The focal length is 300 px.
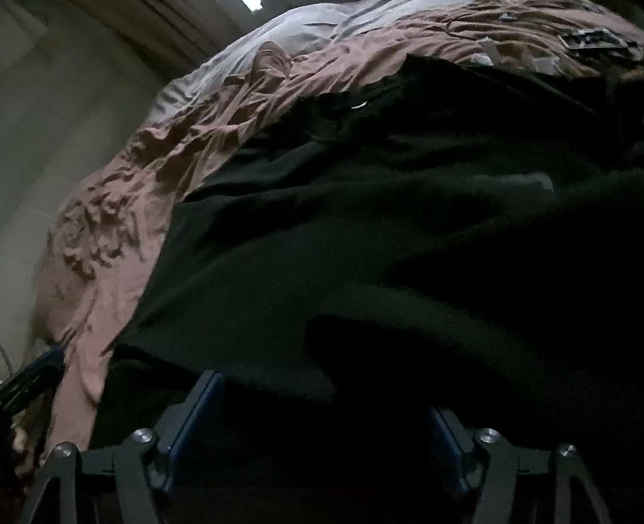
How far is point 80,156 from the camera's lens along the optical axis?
2.771ft

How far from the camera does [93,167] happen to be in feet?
2.917

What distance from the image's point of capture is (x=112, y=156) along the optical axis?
0.958 metres

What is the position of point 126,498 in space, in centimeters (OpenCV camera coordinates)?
(-4.6, 5.3, 4.4)

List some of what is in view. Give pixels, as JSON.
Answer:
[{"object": "wall", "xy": [0, 162]}, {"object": "bed", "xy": [133, 196]}]

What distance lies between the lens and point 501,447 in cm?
6.3

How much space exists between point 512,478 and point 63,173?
1278 mm

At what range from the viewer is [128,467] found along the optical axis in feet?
0.183

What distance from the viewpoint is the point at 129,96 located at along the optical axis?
1.029 metres

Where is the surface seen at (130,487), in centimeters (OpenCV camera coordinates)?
(-4.7, 5.3, 4.9)

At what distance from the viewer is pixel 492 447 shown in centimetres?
6.4

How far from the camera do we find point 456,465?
0.065 metres

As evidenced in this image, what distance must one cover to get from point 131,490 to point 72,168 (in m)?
1.228
